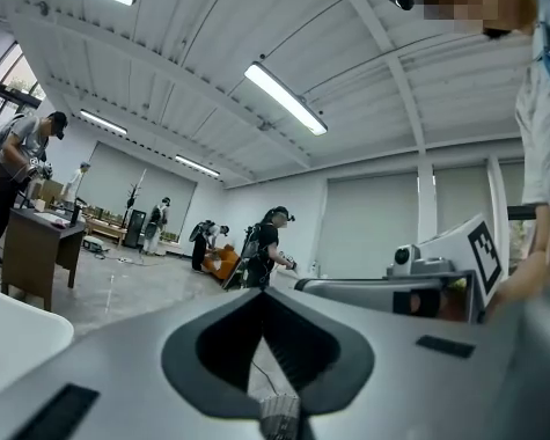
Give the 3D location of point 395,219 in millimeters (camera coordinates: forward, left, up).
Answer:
(2378, -1803, -21)

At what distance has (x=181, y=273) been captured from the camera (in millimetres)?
3389

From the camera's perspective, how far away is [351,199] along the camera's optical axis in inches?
115.06

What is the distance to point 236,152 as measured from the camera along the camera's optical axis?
3653 millimetres

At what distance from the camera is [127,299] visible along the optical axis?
159.6cm

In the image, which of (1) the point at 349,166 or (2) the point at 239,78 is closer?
(2) the point at 239,78

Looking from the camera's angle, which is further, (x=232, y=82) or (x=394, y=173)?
(x=394, y=173)

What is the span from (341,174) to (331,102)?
141.7 cm

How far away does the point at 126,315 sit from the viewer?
1312mm

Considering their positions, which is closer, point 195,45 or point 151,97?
point 195,45

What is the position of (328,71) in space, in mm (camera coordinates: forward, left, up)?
(1429, -595, 1536)

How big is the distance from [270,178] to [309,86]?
100.81 inches

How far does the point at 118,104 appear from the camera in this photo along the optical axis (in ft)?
7.276

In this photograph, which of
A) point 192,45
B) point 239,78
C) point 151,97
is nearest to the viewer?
point 192,45

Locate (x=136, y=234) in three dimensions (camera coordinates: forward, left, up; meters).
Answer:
(3.884, 3.707, -0.468)

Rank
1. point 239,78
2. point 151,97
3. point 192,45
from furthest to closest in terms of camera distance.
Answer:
point 151,97 > point 239,78 > point 192,45

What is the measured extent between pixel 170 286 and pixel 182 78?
3.109m

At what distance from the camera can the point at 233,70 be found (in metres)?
1.583

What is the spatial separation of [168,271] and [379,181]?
14.236 feet

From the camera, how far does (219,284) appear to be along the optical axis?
3.591 meters

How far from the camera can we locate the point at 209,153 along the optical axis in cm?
375.5

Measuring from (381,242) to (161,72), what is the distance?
3800mm

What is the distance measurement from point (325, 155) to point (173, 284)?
3584mm
